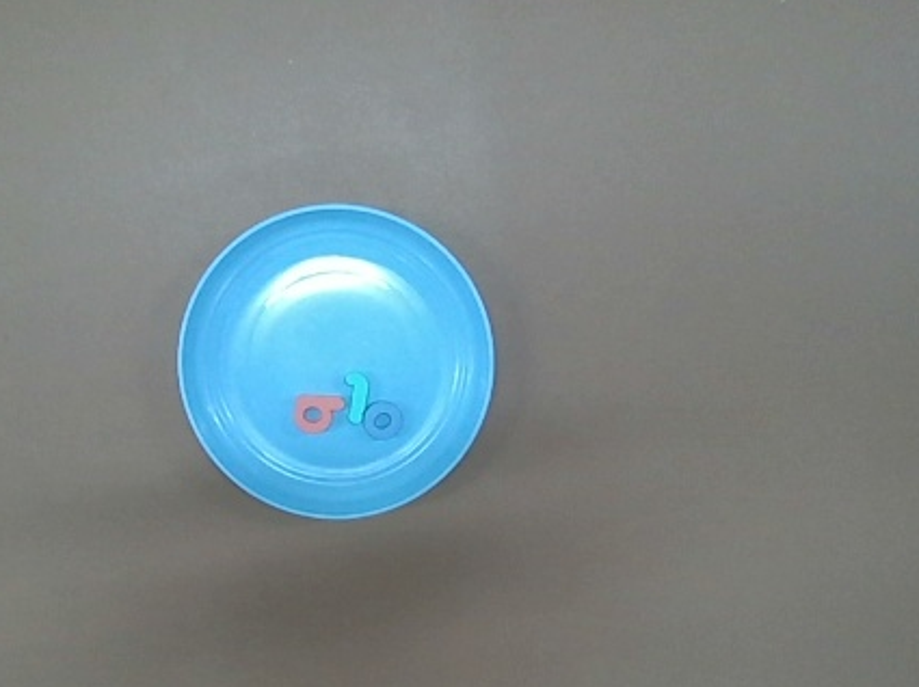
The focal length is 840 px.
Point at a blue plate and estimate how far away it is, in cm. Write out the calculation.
Pixel: (336, 338)
Edge pixels: (178, 361), (491, 361)
Apparent size = 491 - 178 = 313 px
Actual size ~ 19.7 cm
Distance = focal length * actual size / apparent size = 840 * 19.7 / 313 = 52.9 cm
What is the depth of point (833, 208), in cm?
54.4
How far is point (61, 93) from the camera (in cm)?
51.8
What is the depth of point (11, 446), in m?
0.551
